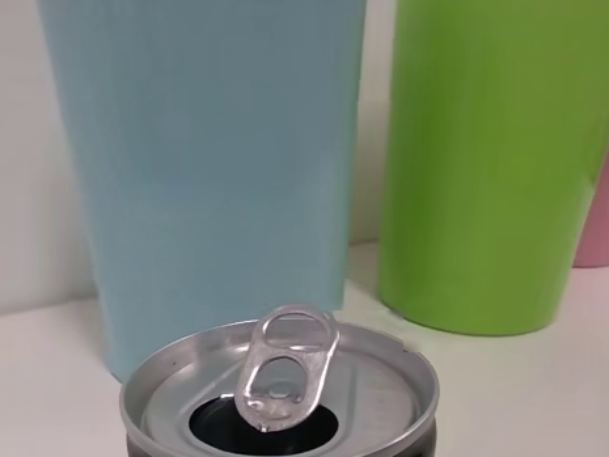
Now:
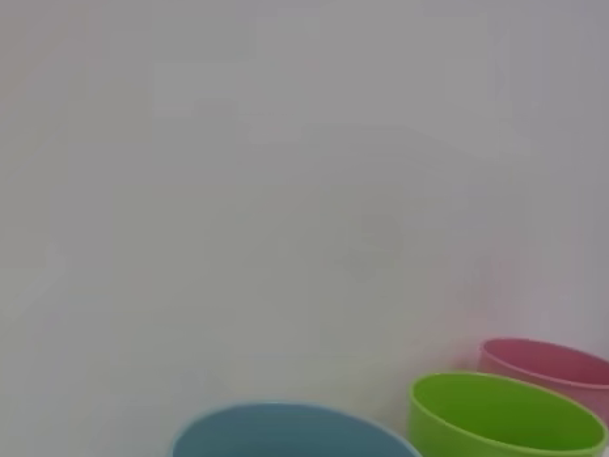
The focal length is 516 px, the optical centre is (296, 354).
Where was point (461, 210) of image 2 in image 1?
out of view
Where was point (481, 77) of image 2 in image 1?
out of view
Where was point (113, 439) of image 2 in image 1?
[33, 62]
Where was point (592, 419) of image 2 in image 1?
out of view
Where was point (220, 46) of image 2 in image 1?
out of view
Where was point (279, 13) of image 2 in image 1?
out of view
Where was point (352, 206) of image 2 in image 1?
out of view
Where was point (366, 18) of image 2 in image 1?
out of view
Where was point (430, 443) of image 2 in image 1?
[417, 22]
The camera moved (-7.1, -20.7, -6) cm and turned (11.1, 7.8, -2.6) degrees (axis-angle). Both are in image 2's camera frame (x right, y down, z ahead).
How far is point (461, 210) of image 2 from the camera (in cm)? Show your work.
Same point in image 1: out of view, so can't triangulate
Depth by eye ≈ 56.7 cm
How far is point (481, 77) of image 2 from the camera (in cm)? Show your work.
Same point in image 1: out of view, so can't triangulate
Depth by eye ≈ 52.5 cm
